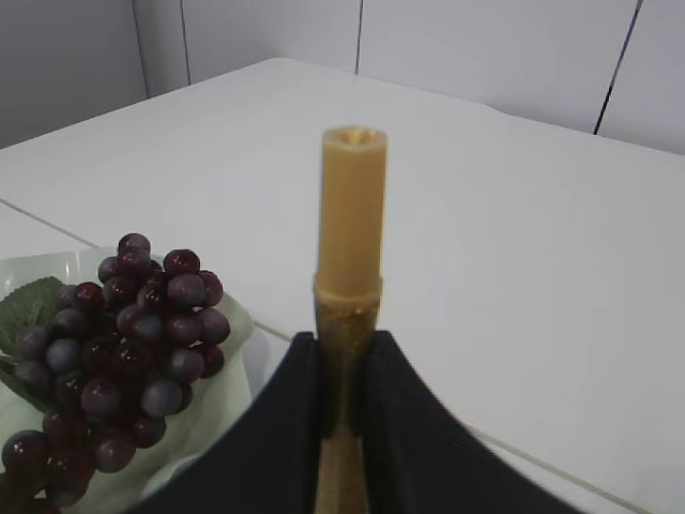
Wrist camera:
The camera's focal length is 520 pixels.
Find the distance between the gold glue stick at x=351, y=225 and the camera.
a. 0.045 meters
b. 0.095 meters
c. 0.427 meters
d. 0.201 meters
b.
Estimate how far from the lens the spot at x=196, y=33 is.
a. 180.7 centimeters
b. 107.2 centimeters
b.
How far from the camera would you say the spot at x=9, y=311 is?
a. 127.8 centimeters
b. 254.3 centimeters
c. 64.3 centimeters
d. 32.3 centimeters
d.
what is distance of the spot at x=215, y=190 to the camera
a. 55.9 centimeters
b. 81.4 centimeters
a.
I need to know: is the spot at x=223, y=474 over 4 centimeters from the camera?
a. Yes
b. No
a.
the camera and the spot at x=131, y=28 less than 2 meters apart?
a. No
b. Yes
b.
